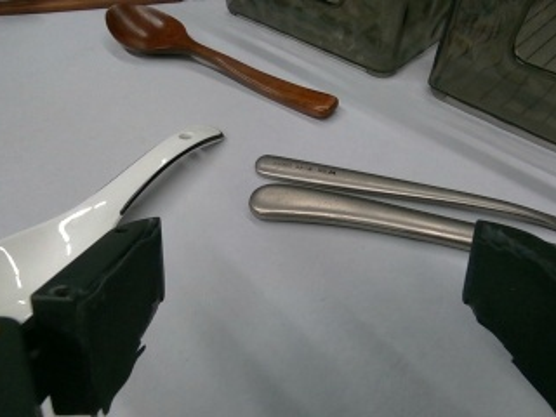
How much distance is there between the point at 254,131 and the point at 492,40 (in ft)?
0.38

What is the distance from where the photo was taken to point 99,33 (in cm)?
27.7

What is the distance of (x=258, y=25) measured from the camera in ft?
0.88

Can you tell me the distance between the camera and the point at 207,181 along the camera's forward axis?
175 mm

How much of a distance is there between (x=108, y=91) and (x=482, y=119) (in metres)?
0.21

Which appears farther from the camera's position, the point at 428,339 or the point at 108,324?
the point at 428,339

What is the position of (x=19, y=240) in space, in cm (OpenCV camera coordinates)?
(-9.9, 1.2, 14.3)

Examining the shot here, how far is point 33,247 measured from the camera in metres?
0.14

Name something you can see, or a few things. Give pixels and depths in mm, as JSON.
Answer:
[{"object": "white spoon", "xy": [66, 231], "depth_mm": 147}, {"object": "steel cutlery", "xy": [377, 212], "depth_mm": 151}]

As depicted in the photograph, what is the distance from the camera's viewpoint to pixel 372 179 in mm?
164

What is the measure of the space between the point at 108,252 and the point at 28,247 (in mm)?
93

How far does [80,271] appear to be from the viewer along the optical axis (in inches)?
2.62

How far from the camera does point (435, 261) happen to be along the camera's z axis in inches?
5.56

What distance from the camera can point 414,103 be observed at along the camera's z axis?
202 millimetres

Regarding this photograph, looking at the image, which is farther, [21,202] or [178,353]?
[21,202]

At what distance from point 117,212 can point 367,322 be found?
0.10 meters

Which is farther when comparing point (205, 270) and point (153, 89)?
point (153, 89)

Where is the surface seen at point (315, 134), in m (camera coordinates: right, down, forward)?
(0.019, -0.037, 0.190)
